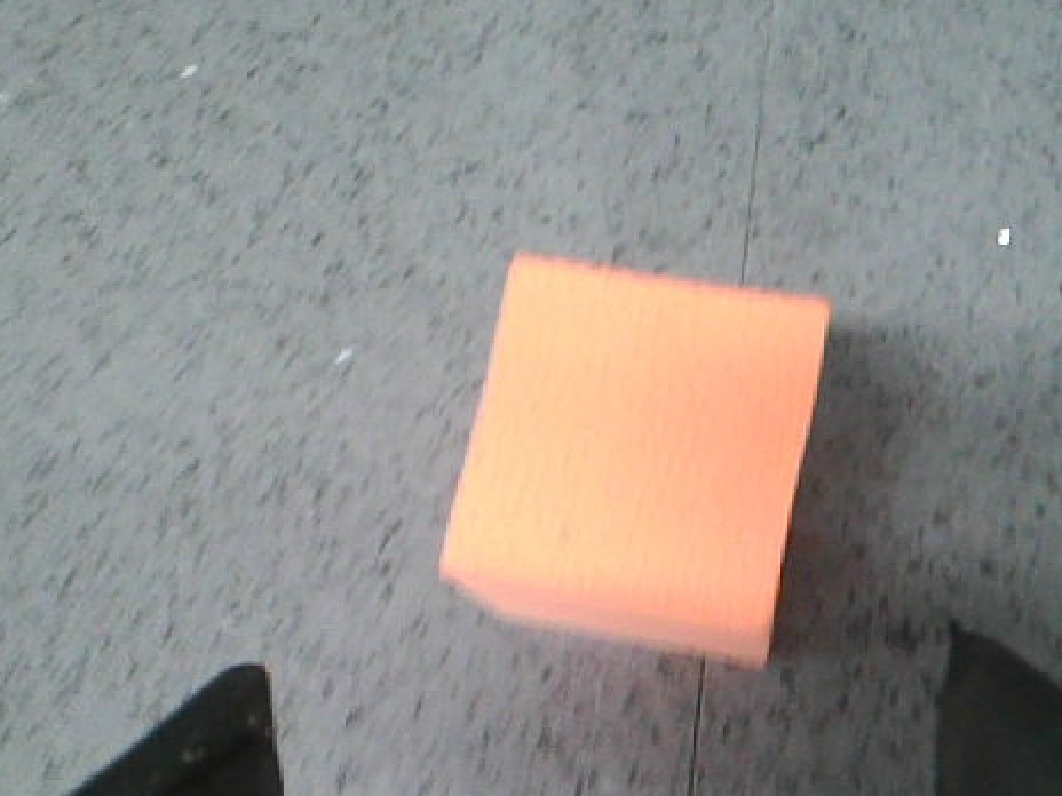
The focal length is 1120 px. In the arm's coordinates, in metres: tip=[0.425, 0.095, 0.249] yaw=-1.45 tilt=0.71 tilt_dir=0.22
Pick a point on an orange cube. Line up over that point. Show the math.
Orange cube: pixel (623, 504)
Going straight down, the gripper lands at: (671, 787)
Gap right in the image ≈ -0.004 m
Gap up in the image ≈ 0.045 m
Image right, in the arm's axes = (cos(yaw), sin(yaw)) = (cos(-1.45), sin(-1.45)) = (0.121, -0.993)
Image up, in the arm's axes = (-sin(yaw), cos(yaw)) = (0.993, 0.121)
Move = gap right × image right + gap up × image up = -0.004 × (0.121, -0.993) + 0.045 × (0.993, 0.121) = (0.044, 0.009) m
Goal = tip + move = (0.425, 0.095) + (0.044, 0.009) = (0.469, 0.104) m
Length of the move = √(0.044² + 0.009²) = 0.045 m
Lined up already (within 0.02 m)? 0.045 ≥ 0.02, so no
